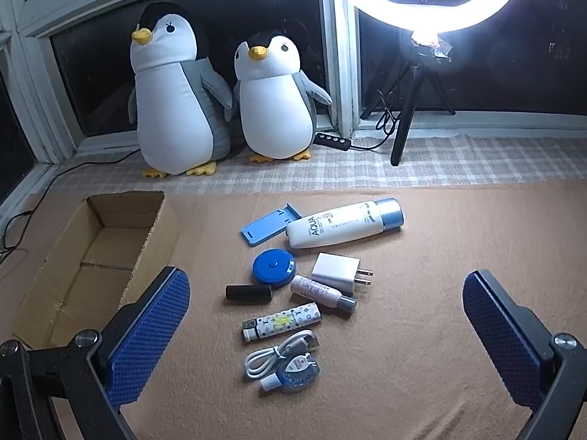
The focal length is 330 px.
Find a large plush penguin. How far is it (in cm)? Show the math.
Pixel: (275, 103)
Opposite edges: (237, 99), (326, 92)
Size in pixels = √((326 - 237)² + (99 - 92)²) = 89 px
Real size ≈ 14.3 cm
Depth = focal length × real size / size in pixels = 330 × 14.3 / 89 = 53.0 cm
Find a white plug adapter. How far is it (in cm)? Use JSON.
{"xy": [339, 272], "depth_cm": 33.4}
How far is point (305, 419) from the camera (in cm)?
22.8
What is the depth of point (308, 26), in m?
0.523
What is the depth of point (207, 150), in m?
0.524
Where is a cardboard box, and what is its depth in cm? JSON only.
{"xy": [117, 241], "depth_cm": 40.4}
